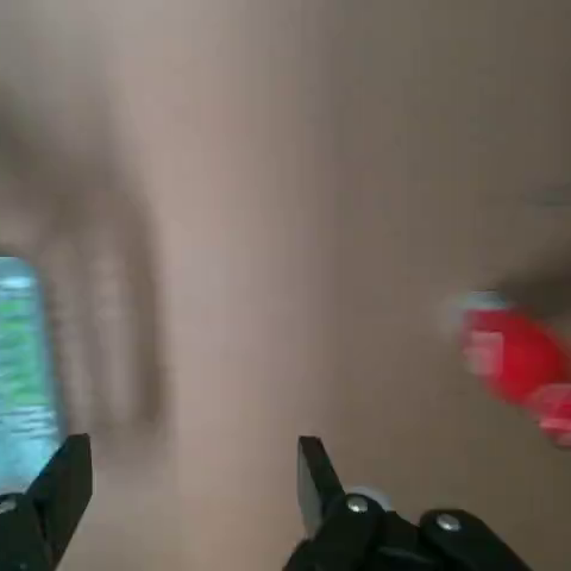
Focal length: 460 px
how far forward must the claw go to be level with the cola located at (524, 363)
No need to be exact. about 11 centimetres
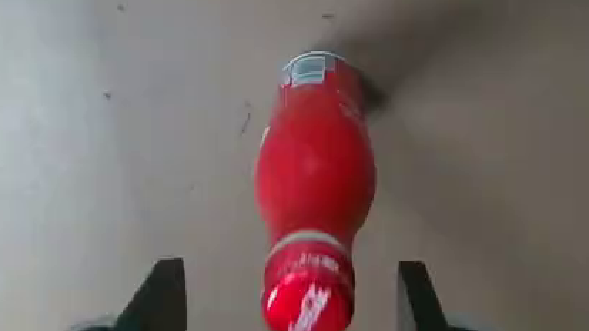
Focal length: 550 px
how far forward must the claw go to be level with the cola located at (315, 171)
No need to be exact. about 4 centimetres
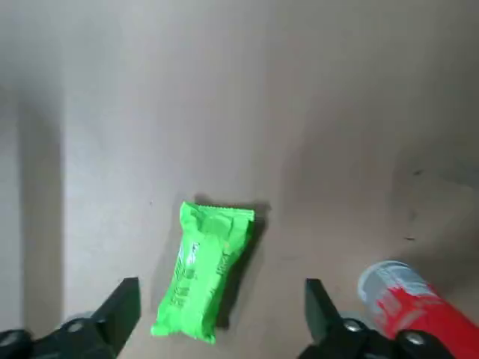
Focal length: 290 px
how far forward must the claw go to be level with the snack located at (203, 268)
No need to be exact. about 6 centimetres
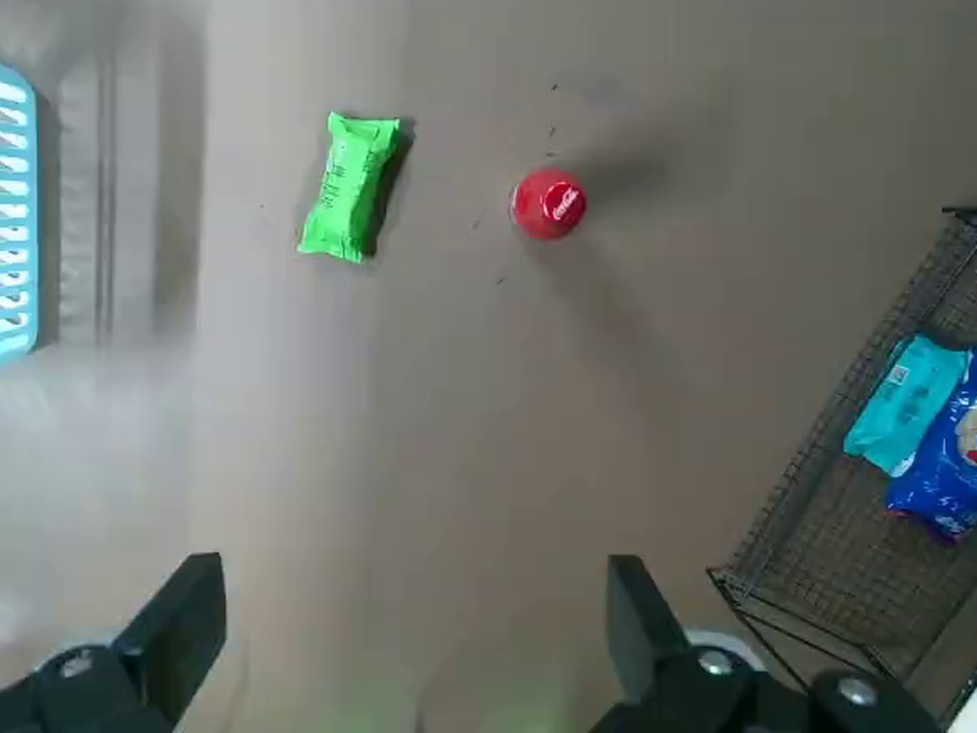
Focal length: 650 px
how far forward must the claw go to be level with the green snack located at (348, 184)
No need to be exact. about 40 centimetres
